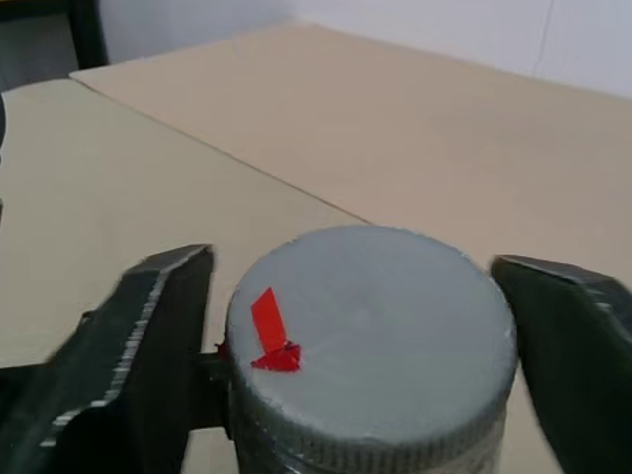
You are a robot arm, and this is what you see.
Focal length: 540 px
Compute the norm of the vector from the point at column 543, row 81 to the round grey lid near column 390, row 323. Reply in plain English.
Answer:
That's roughly 65.7 cm.
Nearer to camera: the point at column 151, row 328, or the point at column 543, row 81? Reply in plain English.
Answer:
It looks like the point at column 151, row 328 is nearer.
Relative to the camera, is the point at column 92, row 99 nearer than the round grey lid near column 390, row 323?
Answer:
no
